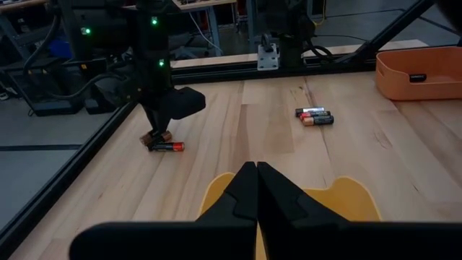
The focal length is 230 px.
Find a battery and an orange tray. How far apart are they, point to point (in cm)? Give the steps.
Battery: pixel (318, 120), depth ≈ 39.0 cm
Orange tray: pixel (434, 61), depth ≈ 45.0 cm
Offset in the image plane ≈ 27.5 cm
Depth offset = 45.0 - 39.0 = 6.0 cm
Total distance = sqrt(offset in the image plane^2 + depth offset^2) = sqrt(27.5^2 + 6.0^2) = 28.1 cm
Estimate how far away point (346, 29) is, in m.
3.140
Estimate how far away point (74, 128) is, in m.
2.180
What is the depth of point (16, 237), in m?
0.284
